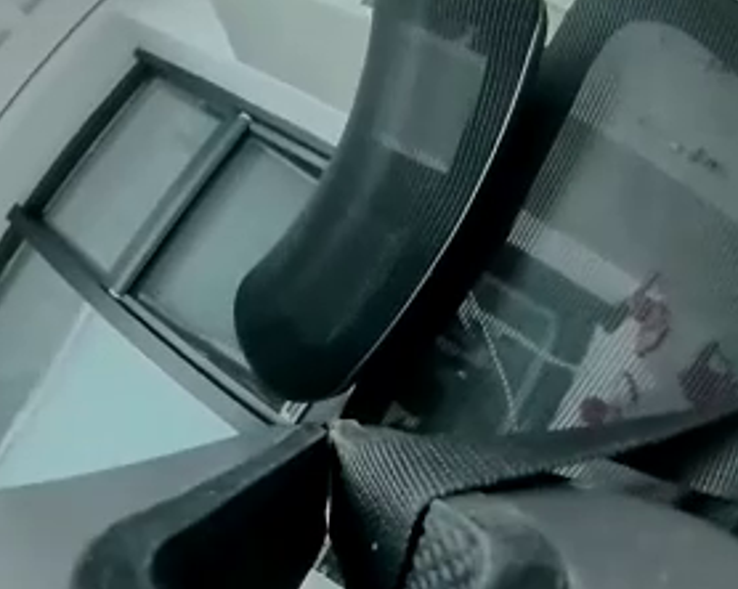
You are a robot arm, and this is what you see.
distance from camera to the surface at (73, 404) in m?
1.35 meters.

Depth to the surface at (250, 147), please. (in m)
1.46 meters.

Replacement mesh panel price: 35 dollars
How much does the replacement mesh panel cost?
The replacement mesh panel costs 35 dollars.

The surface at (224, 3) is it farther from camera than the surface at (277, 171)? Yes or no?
No.

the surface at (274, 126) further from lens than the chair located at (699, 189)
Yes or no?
Yes.

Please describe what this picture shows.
A tilted close-up view shows gripper parts along the bottom edge, what looks like a black mesh office chair, and dark-framed panes on a pale wall to the left.

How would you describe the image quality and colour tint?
Rather soft, with a blue-green tint

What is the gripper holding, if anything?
Nothing that can be clearly seen

